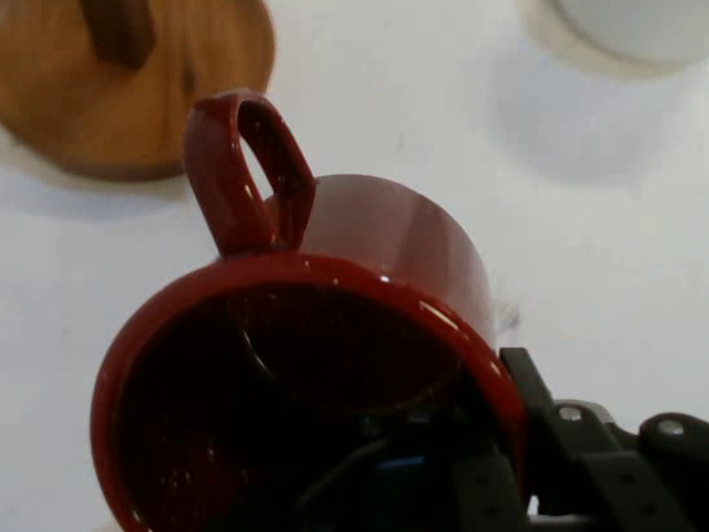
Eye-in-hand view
Prompt: Depth to the spot at pixel (307, 30), please. Use cm.
Response: around 42.0 centimetres

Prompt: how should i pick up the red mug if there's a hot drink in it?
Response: hold it by the handle and keep it upright so nothing spills.

Prompt: Is the spot at pixel (177, 466) farther from the camera than the spot at pixel (615, 100)? (yes/no)
Response: no

Prompt: What's farther from the viewpoint: the spot at pixel (580, 229) or the mug near (313, 374)?
Response: the spot at pixel (580, 229)

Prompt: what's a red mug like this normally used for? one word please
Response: drinking

Prompt: What is the distance between the camera and the spot at pixel (383, 145) (cm)?
Response: around 39.0 centimetres

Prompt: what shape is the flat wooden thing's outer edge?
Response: its outer edge is round, like a disc.

